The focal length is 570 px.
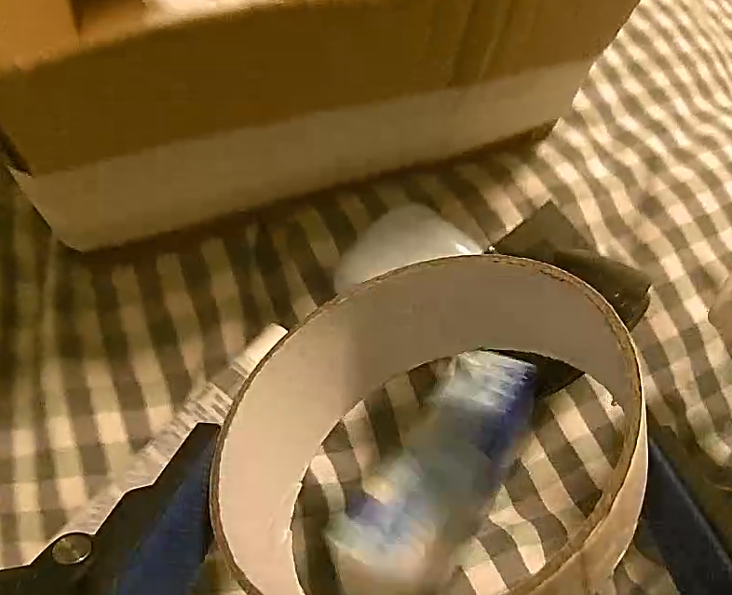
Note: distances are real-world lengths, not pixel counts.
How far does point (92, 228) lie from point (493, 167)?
0.518ft

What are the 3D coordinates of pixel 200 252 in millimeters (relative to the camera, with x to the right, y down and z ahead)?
(-62, -16, 208)

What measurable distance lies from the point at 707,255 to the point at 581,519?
0.12 meters

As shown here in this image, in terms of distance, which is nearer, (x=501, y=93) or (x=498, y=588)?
(x=498, y=588)

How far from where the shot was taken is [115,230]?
0.578ft

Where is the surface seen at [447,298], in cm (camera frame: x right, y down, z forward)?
(1.7, 0.0, 11.9)

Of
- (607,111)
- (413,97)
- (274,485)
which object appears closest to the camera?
(274,485)

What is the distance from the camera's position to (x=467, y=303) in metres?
0.12

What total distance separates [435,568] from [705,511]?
0.269ft

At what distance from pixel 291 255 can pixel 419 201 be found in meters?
0.05

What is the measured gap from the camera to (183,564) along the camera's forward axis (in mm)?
86

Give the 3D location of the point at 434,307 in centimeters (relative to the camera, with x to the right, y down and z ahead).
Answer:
(1.5, 0.2, 12.2)

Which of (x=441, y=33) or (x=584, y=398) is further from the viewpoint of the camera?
(x=584, y=398)

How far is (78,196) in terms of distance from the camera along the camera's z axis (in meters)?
0.15

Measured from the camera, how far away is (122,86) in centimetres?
12.3

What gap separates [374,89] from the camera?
0.16m

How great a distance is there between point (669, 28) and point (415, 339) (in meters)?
0.28

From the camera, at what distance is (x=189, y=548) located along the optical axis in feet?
0.29

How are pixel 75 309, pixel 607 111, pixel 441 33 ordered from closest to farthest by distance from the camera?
pixel 441 33
pixel 75 309
pixel 607 111

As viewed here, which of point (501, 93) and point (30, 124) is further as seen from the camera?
point (501, 93)

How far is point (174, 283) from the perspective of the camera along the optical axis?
20.1 cm

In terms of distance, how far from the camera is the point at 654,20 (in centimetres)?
27.7

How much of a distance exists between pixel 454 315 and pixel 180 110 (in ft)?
0.29
